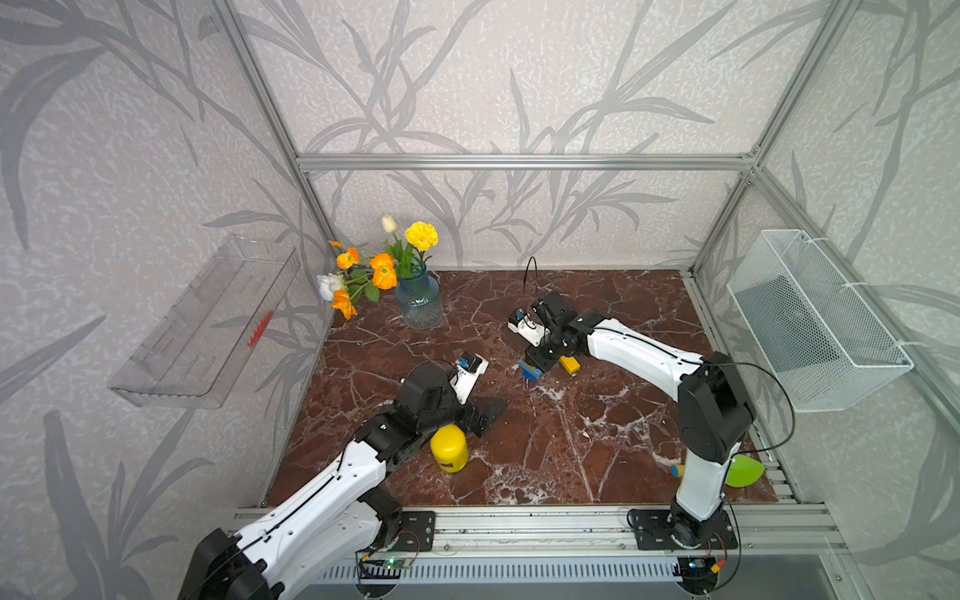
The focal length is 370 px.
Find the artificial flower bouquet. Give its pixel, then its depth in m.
(402, 259), 0.888 m
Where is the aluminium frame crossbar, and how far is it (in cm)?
(715, 162), 95.4 cm
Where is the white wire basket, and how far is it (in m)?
(842, 361), 0.601 m
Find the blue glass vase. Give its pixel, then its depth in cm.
(420, 303), 99.3 cm
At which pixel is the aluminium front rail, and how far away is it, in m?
(496, 533), 0.764 m
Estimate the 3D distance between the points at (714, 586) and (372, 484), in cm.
67.2
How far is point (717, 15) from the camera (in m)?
0.745
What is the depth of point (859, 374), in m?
0.597
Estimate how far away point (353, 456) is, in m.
0.532
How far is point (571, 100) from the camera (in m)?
0.871
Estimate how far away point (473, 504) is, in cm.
79.0
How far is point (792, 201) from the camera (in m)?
0.859
